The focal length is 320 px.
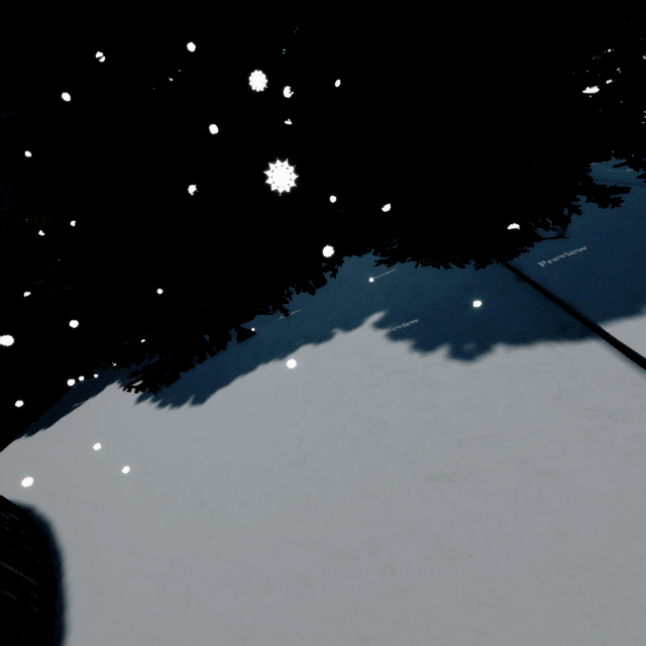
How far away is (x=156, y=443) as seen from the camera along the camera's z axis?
597 cm

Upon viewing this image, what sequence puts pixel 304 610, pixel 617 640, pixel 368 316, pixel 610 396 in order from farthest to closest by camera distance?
pixel 368 316 → pixel 610 396 → pixel 304 610 → pixel 617 640

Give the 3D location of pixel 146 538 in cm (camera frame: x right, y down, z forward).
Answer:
(-223, 273, 409)

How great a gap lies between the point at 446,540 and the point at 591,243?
464 cm

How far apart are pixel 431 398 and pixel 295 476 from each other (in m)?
1.87

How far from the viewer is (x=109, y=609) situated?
347 cm

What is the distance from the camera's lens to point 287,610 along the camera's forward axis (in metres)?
2.70

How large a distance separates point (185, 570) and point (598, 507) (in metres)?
3.86

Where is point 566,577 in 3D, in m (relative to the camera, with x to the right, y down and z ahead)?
(1.59, 1.66, 2.11)

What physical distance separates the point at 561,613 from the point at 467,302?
3909 millimetres

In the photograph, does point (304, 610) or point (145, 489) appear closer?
point (304, 610)

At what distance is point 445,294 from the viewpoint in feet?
18.6

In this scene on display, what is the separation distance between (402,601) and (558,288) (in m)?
3.99

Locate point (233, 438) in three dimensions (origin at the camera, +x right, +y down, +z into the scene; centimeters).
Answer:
(-138, 179, 501)

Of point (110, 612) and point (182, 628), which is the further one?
point (110, 612)

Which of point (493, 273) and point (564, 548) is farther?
point (493, 273)

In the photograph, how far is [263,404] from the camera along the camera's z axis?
213 inches

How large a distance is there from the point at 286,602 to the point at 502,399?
9.15 feet

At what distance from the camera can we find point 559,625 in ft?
6.42

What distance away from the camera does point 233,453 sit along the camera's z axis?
4703mm

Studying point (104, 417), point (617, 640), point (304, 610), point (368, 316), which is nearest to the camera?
point (617, 640)

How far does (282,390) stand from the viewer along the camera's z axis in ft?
18.1

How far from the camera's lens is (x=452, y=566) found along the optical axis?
2.43 meters
